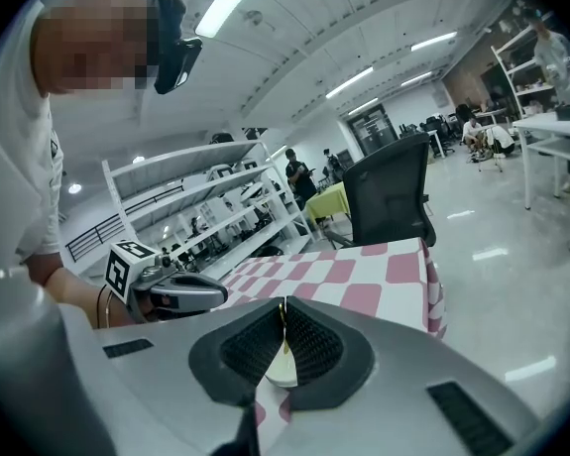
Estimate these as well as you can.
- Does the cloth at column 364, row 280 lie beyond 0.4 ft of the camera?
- yes
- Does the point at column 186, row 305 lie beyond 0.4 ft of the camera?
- yes
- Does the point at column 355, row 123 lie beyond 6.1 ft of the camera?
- yes
